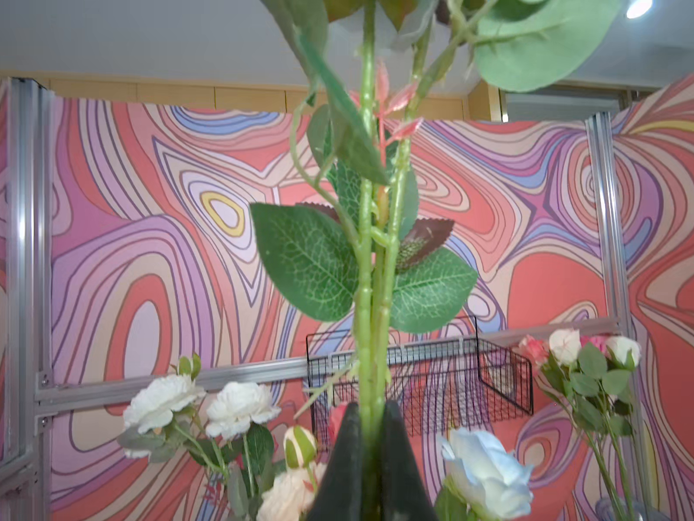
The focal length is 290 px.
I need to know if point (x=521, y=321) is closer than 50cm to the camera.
No
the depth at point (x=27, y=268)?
Around 51.0cm
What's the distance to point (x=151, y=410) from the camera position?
Around 30.4cm
